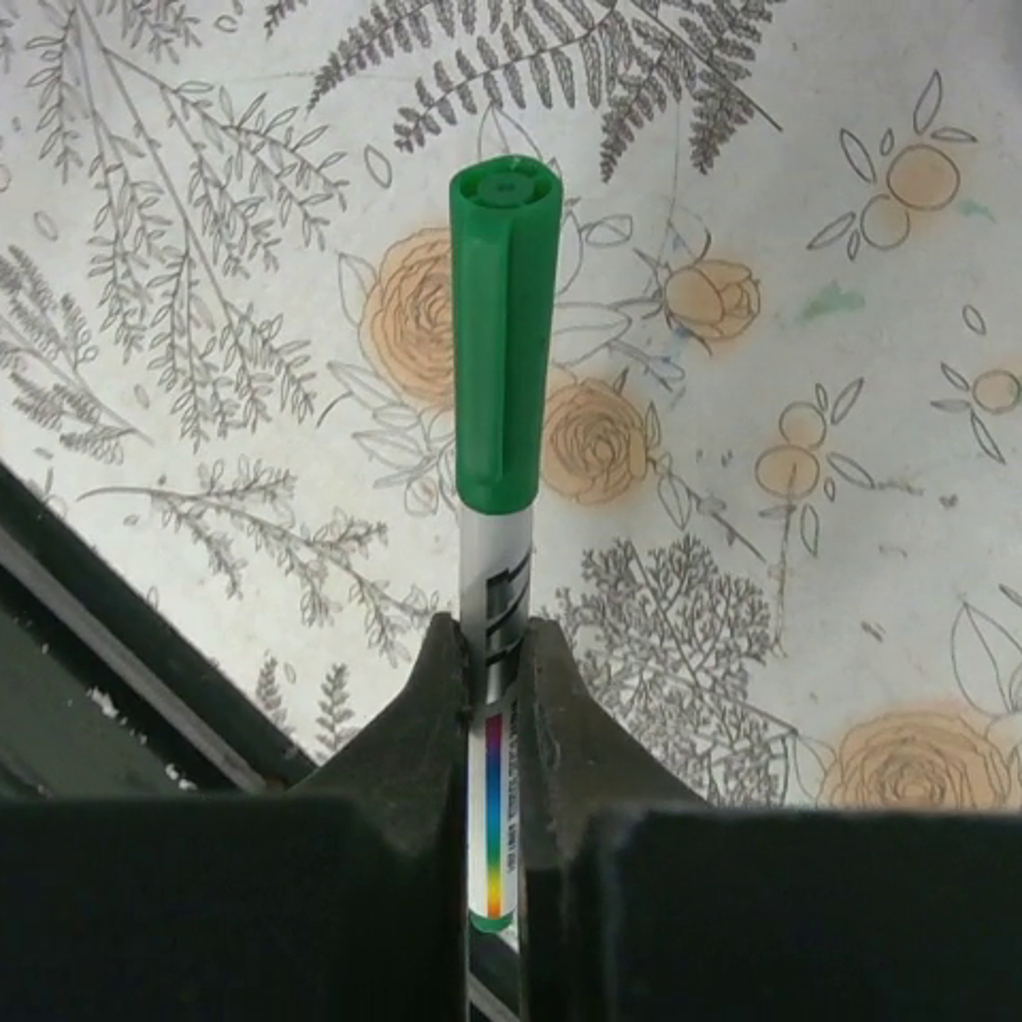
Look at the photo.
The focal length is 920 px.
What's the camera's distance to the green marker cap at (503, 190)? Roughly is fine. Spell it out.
Four inches.

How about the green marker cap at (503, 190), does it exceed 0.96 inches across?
No.

